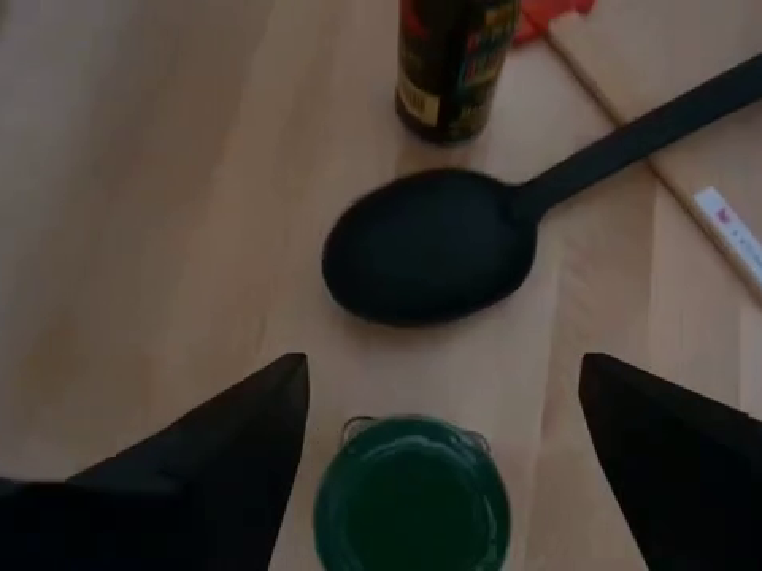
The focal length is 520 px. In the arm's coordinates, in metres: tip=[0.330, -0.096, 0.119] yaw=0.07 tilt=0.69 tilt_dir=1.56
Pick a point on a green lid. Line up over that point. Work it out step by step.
Green lid: pixel (410, 500)
Where the gripper would land: (406, 426)
Offset right in the image ≈ -0.007 m
Offset up in the image ≈ -0.025 m
Image right, in the arm's axes = (cos(yaw), sin(yaw)) = (cos(0.07), sin(0.07)) = (0.998, 0.070)
Image up, in the arm's axes = (-sin(yaw), cos(yaw)) = (-0.070, 0.998)
Move = offset right × image right + offset up × image up = -0.007 × (0.998, 0.070) + (-0.025) × (-0.070, 0.998) = (-0.005, -0.025) m
New position = tip + move = (0.330, -0.096) + (-0.005, -0.025) = (0.325, -0.121) m
Distance to move = √((-0.005)² + (-0.025)²) = 0.025 m
Lined up to begin with (within 0.02 m)? 0.025 ≥ 0.02, so no
